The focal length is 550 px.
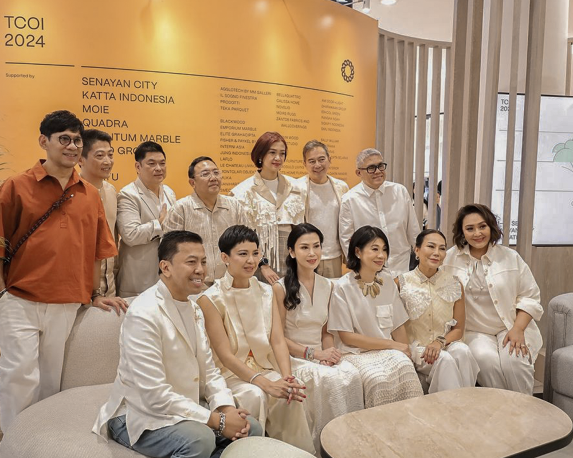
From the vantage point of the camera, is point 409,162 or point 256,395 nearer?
point 256,395

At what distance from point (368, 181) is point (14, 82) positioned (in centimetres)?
253

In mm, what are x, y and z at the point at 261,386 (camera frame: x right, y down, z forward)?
(-122, 754, 2617)

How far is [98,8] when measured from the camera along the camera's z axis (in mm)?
3930

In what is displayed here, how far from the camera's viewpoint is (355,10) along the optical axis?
535 centimetres

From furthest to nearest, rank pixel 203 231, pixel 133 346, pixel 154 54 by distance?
1. pixel 154 54
2. pixel 203 231
3. pixel 133 346

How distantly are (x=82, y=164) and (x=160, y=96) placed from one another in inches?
49.7

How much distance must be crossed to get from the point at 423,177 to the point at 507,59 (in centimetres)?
145

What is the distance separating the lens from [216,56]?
174 inches

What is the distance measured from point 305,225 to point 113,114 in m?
1.86

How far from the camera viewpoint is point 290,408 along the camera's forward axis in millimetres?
2650

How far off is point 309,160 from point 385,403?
64.9 inches

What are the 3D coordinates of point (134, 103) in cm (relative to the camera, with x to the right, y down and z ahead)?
(-114, -94, 410)

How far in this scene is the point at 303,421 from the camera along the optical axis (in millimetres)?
2658

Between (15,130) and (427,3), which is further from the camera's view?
(427,3)

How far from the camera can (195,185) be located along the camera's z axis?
10.8 ft

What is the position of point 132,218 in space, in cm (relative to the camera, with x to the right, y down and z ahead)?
(-90, -6, 319)

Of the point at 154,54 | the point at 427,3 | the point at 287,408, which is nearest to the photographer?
the point at 287,408

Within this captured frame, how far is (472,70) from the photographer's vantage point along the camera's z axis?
4.16 metres

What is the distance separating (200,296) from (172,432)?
0.85 meters

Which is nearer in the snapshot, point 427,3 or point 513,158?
point 513,158

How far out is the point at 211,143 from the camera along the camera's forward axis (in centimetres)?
447

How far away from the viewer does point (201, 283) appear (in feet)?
7.77
